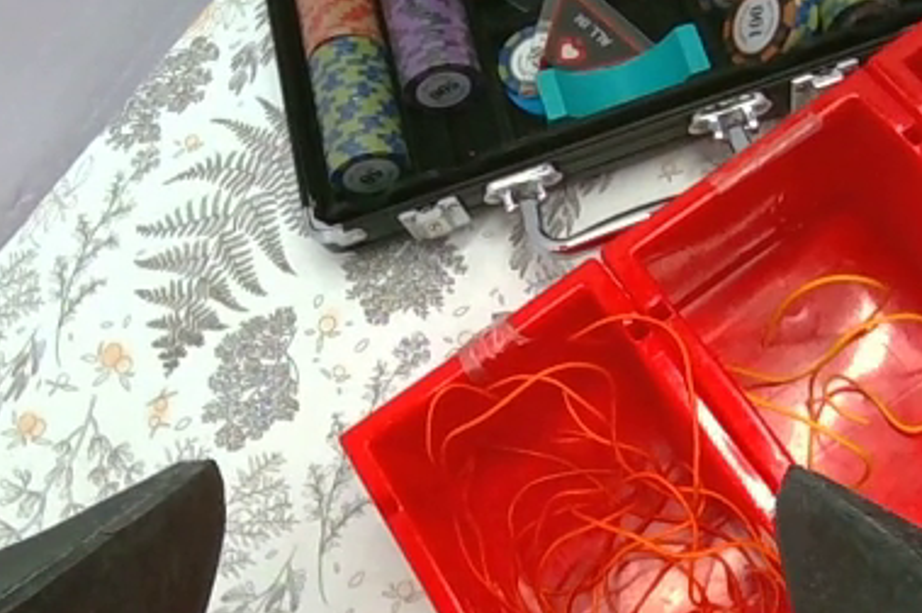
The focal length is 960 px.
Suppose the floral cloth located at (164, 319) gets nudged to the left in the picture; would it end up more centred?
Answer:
no
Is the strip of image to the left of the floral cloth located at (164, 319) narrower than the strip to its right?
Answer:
yes
